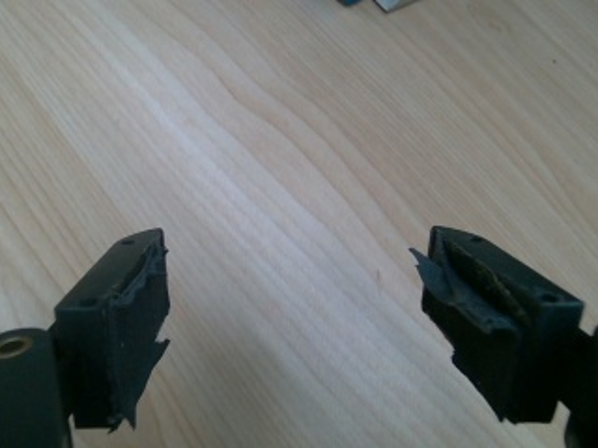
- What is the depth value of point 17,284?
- 0.118 meters
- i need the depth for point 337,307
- 0.155 meters
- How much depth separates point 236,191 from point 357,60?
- 0.055 meters
